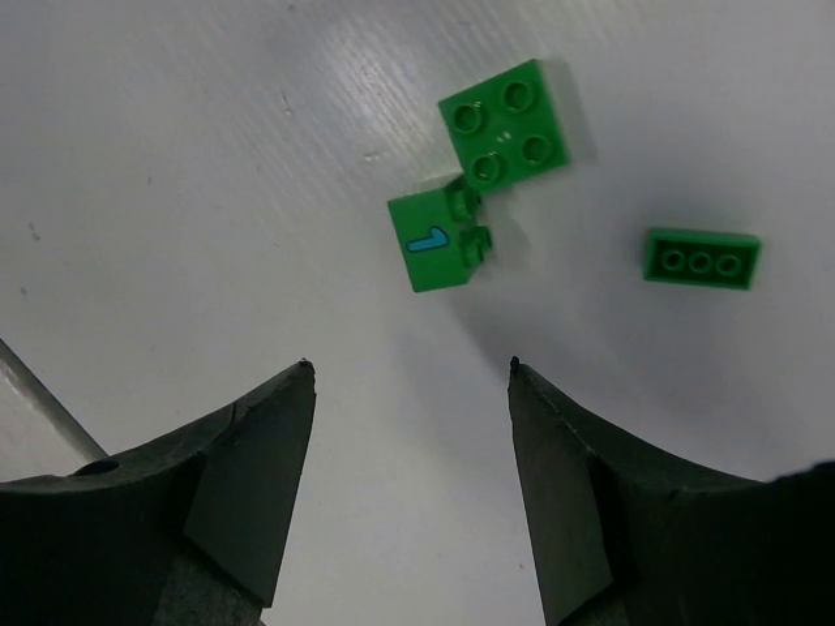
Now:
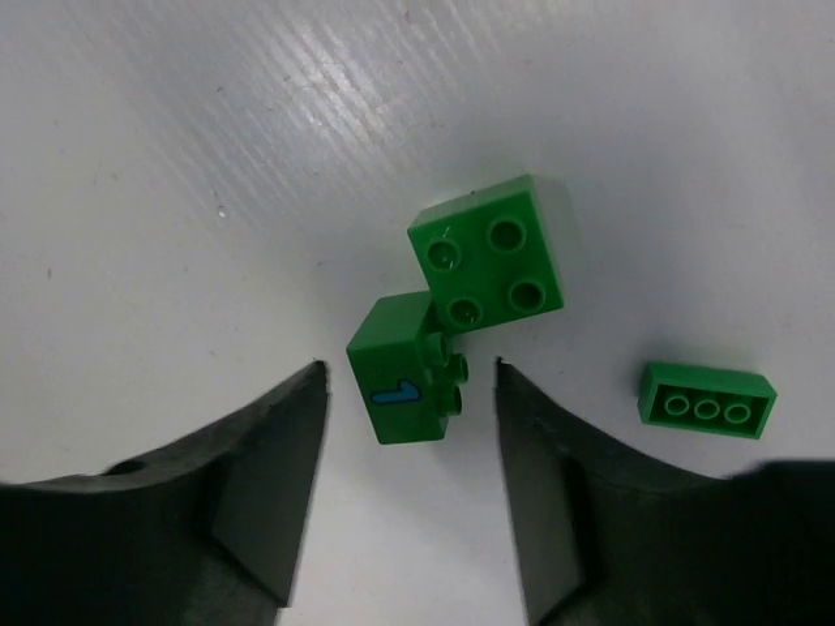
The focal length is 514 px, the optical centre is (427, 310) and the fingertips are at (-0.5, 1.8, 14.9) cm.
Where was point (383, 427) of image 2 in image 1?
[417, 274]
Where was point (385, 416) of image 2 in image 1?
[419, 263]
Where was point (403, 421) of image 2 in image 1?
[434, 268]
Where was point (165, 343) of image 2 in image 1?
[238, 238]
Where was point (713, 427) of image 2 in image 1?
[707, 280]
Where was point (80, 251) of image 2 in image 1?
[174, 157]
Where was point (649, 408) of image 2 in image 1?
[649, 265]
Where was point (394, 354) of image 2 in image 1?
[425, 204]
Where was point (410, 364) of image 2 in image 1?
[439, 213]
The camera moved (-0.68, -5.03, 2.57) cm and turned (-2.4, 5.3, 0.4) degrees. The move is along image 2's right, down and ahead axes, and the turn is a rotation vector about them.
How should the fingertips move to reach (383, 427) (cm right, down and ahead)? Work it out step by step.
Same point in image 1: (417, 274)
Lens distortion: small
With the camera's turn undone = (417, 274) rotated by (2.4, -5.3, -0.4) degrees = (369, 252)
Parallax in y = 252 - 427 = -175 px
Pixels from centre = 252 - 310 = -58 px
Depth = (focal length × move down - pixels from centre × move ahead) / parallax = (514 × (-5.03) - (-58) × 2.57) / (-175) = (-2585.42 - (-149.06)) / (-175) = -2436.36 / (-175) = 13.9 cm
Right of the camera = (x - centre x) × depth / focal length = (383 - 427) × 13.9 / 514 = -1.2 cm
Down from the camera = (y - centre y) × depth / focal length = (427 - 310) × 13.9 / 514 = 3.2 cm
From the fingertips = (right, down, depth) - fingertips = (-1.2, 3.2, 13.9) - (-0.5, 1.8, 14.9) = (-0.7, 1.4, -1.0) cm
Between the fingers? yes
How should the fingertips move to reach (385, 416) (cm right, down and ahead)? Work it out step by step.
Same point in image 1: (419, 263)
Lens distortion: small
With the camera's turn undone = (419, 263) rotated by (2.4, -5.3, -0.4) degrees = (371, 241)
Parallax in y = 241 - 416 = -175 px
Pixels from centre = 241 - 310 = -69 px
Depth = (focal length × move down - pixels from centre × move ahead) / parallax = (514 × (-5.03) - (-69) × 2.57) / (-175) = (-2585.42 - (-177.33)) / (-175) = -2408.09 / (-175) = 13.8 cm
Right of the camera = (x - centre x) × depth / focal length = (385 - 427) × 13.8 / 514 = -1.1 cm
Down from the camera = (y - centre y) × depth / focal length = (416 - 310) × 13.8 / 514 = 2.8 cm
From the fingertips = (right, down, depth) - fingertips = (-1.1, 2.8, 13.8) - (-0.5, 1.8, 14.9) = (-0.6, 1.0, -1.1) cm
Between the fingers? yes
